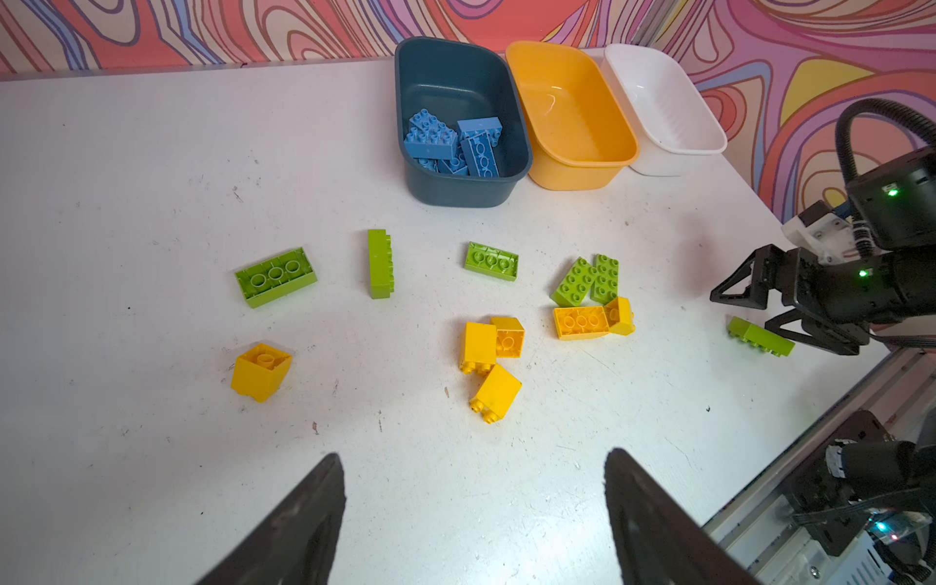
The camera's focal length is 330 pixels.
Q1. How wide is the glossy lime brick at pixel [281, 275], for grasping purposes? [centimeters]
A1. around 4.0 centimeters

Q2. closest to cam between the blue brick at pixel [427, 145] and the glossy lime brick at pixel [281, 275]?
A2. the glossy lime brick

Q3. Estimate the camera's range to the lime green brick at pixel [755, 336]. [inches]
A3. around 16.9 inches

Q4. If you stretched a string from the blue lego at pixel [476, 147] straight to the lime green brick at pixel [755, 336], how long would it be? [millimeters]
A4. around 432 millimeters

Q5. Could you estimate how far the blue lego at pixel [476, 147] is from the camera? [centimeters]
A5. around 41.8 centimeters

